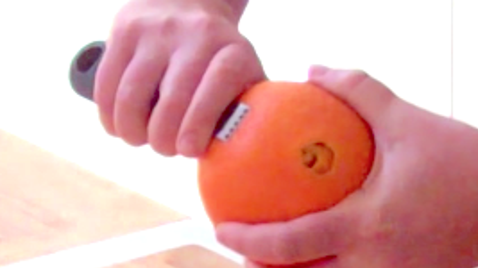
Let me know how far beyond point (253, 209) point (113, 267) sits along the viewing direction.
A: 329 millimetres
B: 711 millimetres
A
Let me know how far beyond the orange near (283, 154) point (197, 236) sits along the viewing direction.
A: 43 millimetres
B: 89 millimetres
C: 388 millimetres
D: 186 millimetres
C
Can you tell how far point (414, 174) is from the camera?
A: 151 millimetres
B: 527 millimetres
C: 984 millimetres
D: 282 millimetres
C
